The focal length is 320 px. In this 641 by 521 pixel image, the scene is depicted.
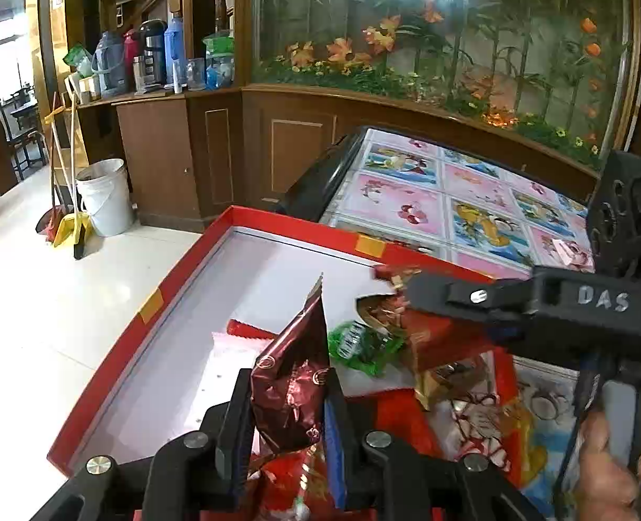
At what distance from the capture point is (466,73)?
112.3 centimetres

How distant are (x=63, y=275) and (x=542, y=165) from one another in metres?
2.39

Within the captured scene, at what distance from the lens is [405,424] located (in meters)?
0.17

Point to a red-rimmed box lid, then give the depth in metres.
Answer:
(127, 349), 0.174 metres

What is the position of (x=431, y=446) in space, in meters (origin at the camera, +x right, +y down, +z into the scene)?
(0.067, 0.105, 0.157)

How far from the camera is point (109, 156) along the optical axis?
161.4 centimetres

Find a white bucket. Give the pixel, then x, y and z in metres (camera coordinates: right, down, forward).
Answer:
[105,195], at (-1.111, -0.372, 1.417)

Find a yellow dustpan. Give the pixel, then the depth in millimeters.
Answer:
(69, 227), 1511 millimeters

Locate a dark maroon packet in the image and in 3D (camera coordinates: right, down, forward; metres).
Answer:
(294, 370), at (-0.009, 0.037, 0.105)

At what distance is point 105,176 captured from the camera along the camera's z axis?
4.538 ft

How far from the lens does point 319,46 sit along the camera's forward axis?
1.16m

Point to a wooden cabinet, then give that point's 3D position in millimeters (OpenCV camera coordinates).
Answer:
[175,159], at (-661, -489, 1365)

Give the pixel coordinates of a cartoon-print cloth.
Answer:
(475, 202)

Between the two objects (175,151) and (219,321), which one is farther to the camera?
(175,151)

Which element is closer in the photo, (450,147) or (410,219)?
(410,219)

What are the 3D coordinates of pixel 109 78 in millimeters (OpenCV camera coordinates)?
(-996, -944, 1173)

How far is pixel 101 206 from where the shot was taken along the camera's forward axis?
4.707 ft

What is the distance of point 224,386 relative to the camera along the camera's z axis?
149mm

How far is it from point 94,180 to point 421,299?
1.76m

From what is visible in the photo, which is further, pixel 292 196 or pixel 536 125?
pixel 536 125

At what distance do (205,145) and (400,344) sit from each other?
1404mm

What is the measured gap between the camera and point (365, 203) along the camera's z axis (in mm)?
419

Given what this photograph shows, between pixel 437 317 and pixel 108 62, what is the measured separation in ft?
5.79
